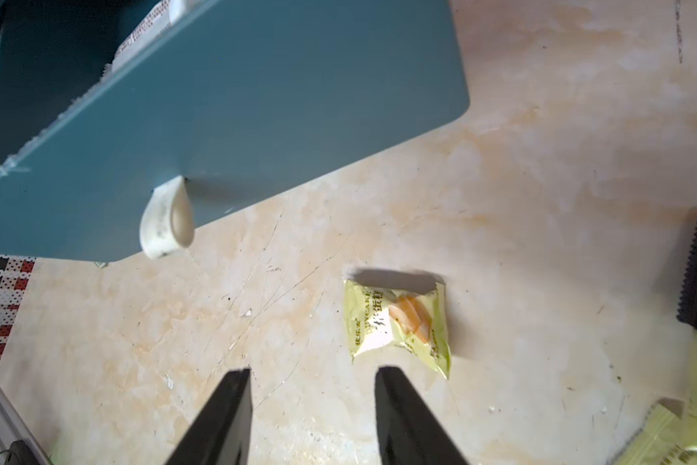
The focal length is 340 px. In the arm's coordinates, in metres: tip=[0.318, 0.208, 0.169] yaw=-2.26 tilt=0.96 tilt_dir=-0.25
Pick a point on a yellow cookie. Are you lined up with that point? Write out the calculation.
Yellow cookie: pixel (401, 315)
Going straight down, the gripper lands at: (433, 369)
Offset right in the image ~ -0.008 m
Offset up in the image ~ 0.031 m
Image right, in the arm's axes = (cos(yaw), sin(yaw)) = (cos(-2.26), sin(-2.26)) = (-0.636, -0.772)
Image up, in the arm's axes = (-sin(yaw), cos(yaw)) = (0.772, -0.636)
Move = offset right * image right + offset up * image up = -0.008 * (-0.636, -0.772) + 0.031 * (0.772, -0.636) = (0.029, -0.014) m
Target = tip + move = (0.318, 0.208) + (0.029, -0.014) = (0.347, 0.194) m
Distance to move = sqrt(0.029**2 + (-0.014)**2) = 0.032 m
Lined up (within 0.02 m)? 0.032 >= 0.02, so no
